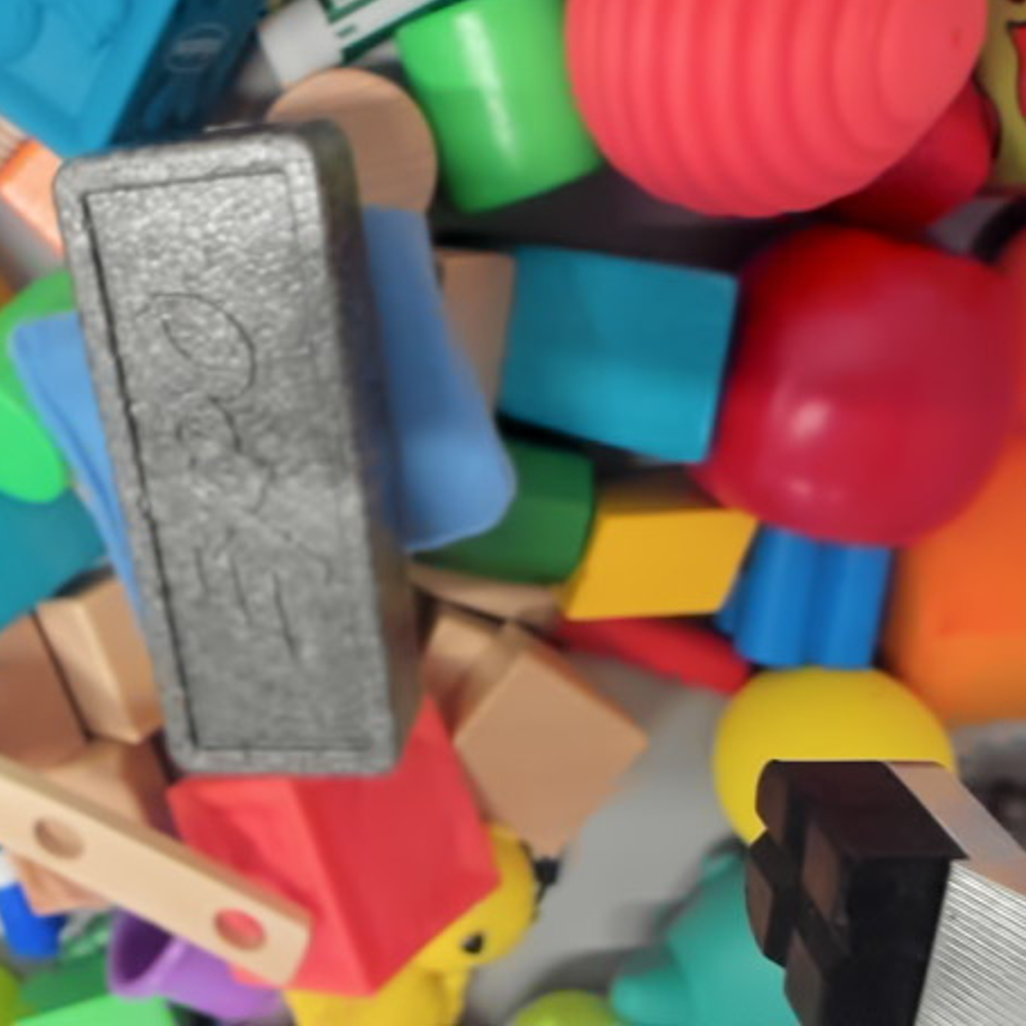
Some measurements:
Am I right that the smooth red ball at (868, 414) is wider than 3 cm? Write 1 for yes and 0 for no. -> 1
